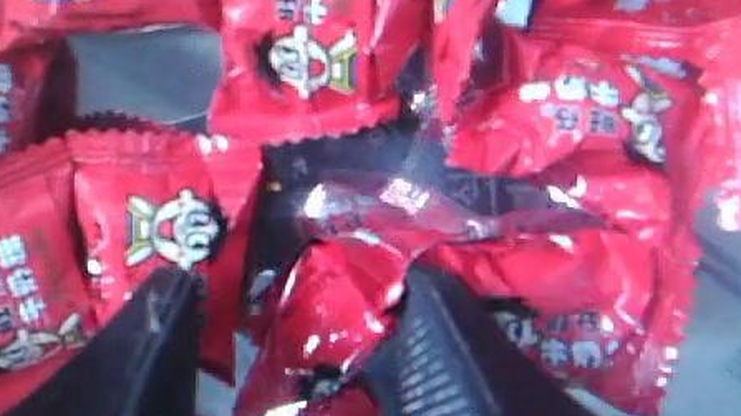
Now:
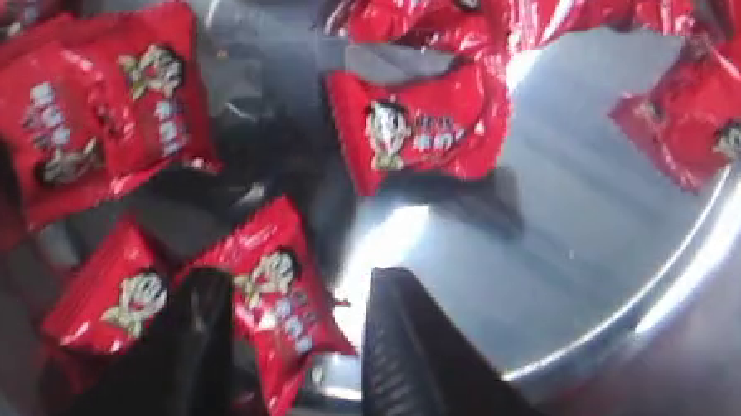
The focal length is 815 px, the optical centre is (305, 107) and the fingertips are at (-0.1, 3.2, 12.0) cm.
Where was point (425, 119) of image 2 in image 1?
[565, 323]
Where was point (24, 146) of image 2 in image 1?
out of view
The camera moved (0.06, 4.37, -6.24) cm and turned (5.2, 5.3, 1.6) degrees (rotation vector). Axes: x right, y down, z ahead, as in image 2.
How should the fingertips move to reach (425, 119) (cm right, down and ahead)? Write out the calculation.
Match in image 1: (565, 323)
Lens distortion: small
With the camera's turn undone = (565, 323) rotated by (-5.2, -5.3, -1.6) degrees = (497, 391)
Shift in y = 391 - 119 = 272 px
Pixels from centre = 391 - 107 = 284 px
Depth = (focal length × move down - pixels from centre × move ahead) / shift = (815 × 4.37 - 284 × (-6.24)) / 272 = (3561.55 - (-1772.16)) / 272 = 5333.71 / 272 = 19.6 cm
Right of the camera = (x - centre x) × depth / focal length = (425 - 305) × 19.6 / 815 = 2.9 cm
Down from the camera = (y - centre y) × depth / focal length = (119 - 107) × 19.6 / 815 = 0.3 cm
From the fingertips = (right, down, depth) - fingertips = (2.9, 0.3, 19.6) - (-0.1, 3.2, 12.0) = (3.0, -2.9, 7.6) cm
Would closing now pinch that exact spot? no
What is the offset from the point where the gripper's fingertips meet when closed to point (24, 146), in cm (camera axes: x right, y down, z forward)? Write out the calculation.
Match in image 1: out of view, so can't triangulate
Estimated depth ≈ 18.6 cm
Right of the camera = (x - centre x) × depth / focal length = (24 - 305) × 18.6 / 815 = -6.4 cm
Down from the camera = (y - centre y) × depth / focal length = (146 - 107) × 18.6 / 815 = 0.9 cm
From the fingertips = (right, down, depth) - fingertips = (-6.4, 0.9, 18.6) - (-0.1, 3.2, 12.0) = (-6.3, -2.3, 6.6) cm
Would closing now pinch that exact spot? no
